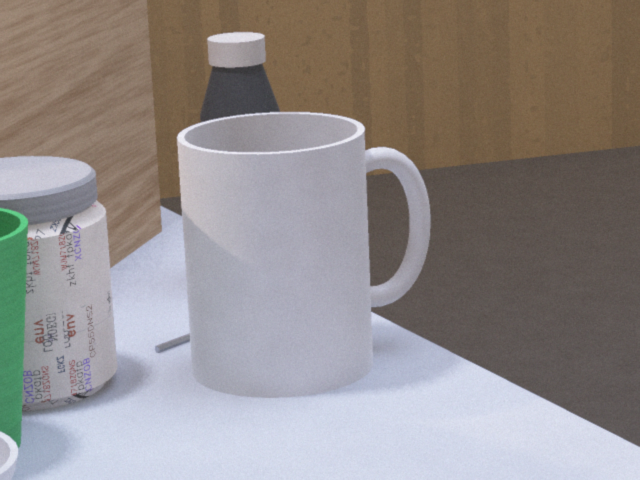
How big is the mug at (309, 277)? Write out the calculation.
True span ≈ 13.8 cm
Edge pixels: (299, 112), (317, 393)
Apparent span = √((317 − 299)² + (393 − 112)²) = 282 px
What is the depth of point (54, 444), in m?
0.867
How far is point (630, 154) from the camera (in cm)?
499.2
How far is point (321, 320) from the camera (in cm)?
90.6
